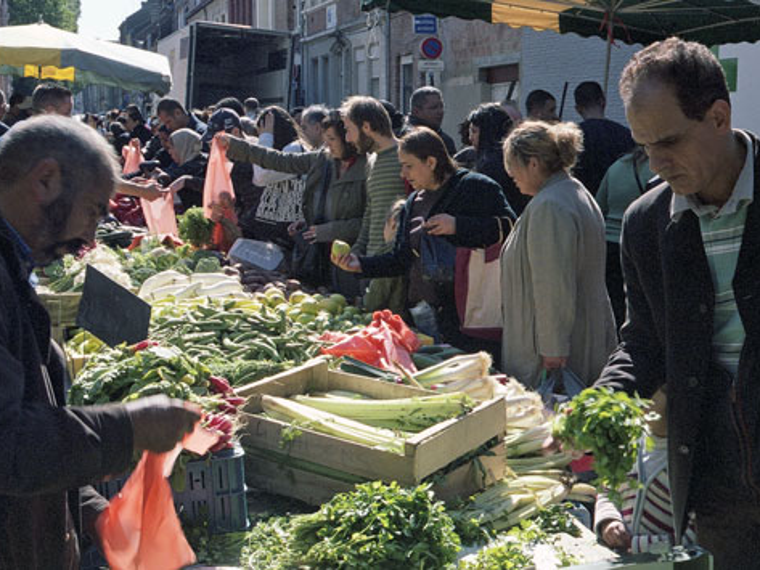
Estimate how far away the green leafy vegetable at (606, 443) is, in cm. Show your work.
Edges: (634, 395), (600, 489)
True size ≈ 23.8 cm
Apparent size = sqrt((634 - 600)^2 + (489 - 395)^2) = 100 px
Focal length ≈ 1070 px
Distance = focal length * true size / apparent size = 1070 * 23.8 / 100 = 254.7 cm
